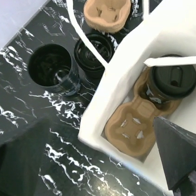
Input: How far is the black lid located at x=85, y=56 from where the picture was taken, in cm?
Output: about 41.0cm
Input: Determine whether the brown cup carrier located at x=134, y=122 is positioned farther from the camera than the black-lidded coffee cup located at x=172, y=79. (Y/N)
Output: Y
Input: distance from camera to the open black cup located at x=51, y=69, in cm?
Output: about 41.2cm
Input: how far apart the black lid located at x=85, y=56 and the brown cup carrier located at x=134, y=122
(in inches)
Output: about 7.6in
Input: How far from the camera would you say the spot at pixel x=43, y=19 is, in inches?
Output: about 20.5in
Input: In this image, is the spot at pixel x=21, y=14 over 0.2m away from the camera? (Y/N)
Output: Y
